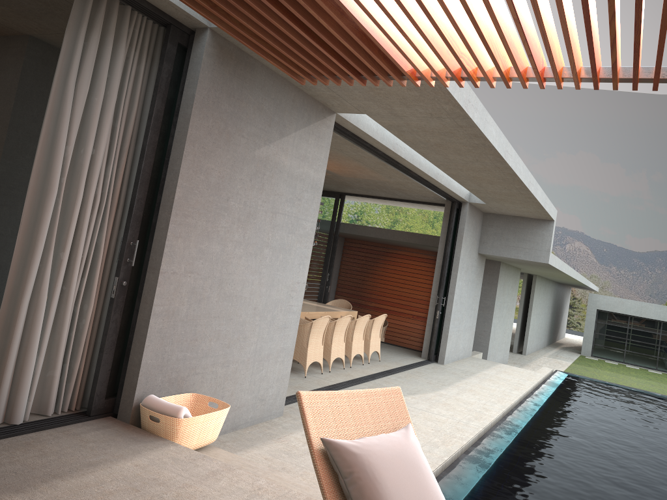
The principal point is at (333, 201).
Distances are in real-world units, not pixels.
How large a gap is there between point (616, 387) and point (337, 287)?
8.02m

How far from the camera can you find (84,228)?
3.99 meters

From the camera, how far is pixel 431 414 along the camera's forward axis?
7.17 m

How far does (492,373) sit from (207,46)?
30.4ft

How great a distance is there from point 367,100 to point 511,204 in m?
6.15

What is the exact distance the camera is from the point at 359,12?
10.9ft

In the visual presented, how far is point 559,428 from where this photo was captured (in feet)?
25.2

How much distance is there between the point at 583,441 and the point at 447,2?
20.8 feet

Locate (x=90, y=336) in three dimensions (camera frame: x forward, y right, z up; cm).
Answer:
(420, -178, -99)

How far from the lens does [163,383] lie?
4.37m

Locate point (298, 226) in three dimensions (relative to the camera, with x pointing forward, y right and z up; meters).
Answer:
(5.87, -0.36, -0.26)

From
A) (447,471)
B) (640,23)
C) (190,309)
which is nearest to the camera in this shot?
(640,23)

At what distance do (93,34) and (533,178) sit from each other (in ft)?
23.5

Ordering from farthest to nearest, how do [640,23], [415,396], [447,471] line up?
[415,396] > [447,471] > [640,23]

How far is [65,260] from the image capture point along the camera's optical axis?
391 cm

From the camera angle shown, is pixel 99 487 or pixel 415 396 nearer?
pixel 99 487

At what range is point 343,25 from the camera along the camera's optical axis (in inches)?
134

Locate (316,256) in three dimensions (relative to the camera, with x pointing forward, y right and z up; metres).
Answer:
(13.88, -0.40, -1.31)

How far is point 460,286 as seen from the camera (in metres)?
11.8

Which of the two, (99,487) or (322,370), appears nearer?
(99,487)

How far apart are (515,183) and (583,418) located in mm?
3626

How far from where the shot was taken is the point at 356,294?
680 inches

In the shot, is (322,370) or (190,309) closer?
(190,309)
